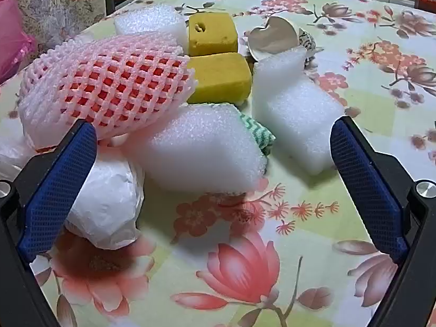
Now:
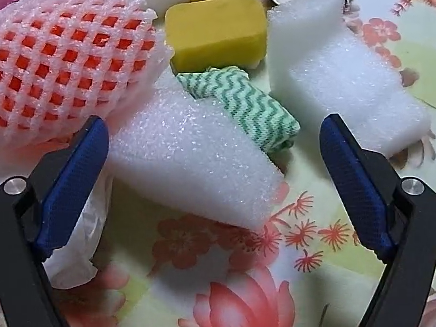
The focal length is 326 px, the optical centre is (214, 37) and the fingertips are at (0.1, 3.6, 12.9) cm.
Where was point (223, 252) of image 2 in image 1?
[225, 223]
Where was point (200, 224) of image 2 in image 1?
[207, 205]
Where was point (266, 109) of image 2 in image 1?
[253, 126]
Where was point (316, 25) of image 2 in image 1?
[287, 73]
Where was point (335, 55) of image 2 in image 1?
[298, 94]
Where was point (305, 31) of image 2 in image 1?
[279, 77]
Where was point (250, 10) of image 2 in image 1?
[239, 64]
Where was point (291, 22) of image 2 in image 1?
[269, 70]
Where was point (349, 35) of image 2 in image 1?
[309, 82]
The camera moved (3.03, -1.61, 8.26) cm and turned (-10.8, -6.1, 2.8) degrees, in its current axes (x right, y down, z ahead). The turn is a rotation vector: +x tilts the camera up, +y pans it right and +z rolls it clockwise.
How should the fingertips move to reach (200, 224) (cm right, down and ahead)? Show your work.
Match in image 1: (207, 205)
Lens distortion: significant, but it mostly cancels in the depth
With the camera's turn undone = (207, 205) rotated by (10.8, 6.1, -2.8) degrees = (247, 133)
Disparity in y = 133 - 224 = -91 px
Pixels from centre = 133 - 37 = 96 px
Depth = (focal length * move down - pixels from centre * move ahead) / disparity = (326 * (-1.61) - 96 * 8.26) / (-91) = (-524.86 - 792.96) / (-91) = -1317.82 / (-91) = 14.5 cm
Right of the camera ≈ -0.7 cm
Down from the camera ≈ 9.4 cm
Offset = (right, down, depth) - fingertips = (-0.7, 9.4, 14.5) - (0.1, 3.6, 12.9) = (-0.8, 5.8, 1.6) cm
Would the fingertips close on that exact spot? no
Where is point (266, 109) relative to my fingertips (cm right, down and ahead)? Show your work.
Match in image 1: (253, 126)
Lens distortion: small
With the camera's turn undone = (253, 126) rotated by (10.8, 6.1, -2.8) degrees = (290, 61)
Disparity in y = 61 - 109 = -48 px
Pixels from centre = 61 - 37 = 24 px
Depth = (focal length * move down - pixels from centre * move ahead) / disparity = (326 * (-1.61) - 24 * 8.26) / (-48) = (-524.86 - 198.24) / (-48) = -723.1 / (-48) = 15.1 cm
Right of the camera = (x - centre x) * depth / focal length = (266 - 214) * 15.1 / 326 = 2.4 cm
Down from the camera = (y - centre y) * depth / focal length = (109 - 37) * 15.1 / 326 = 3.3 cm
Offset = (right, down, depth) - fingertips = (2.4, 3.3, 15.1) - (0.1, 3.6, 12.9) = (2.3, -0.3, 2.2) cm
Would the fingertips close on that exact spot? no
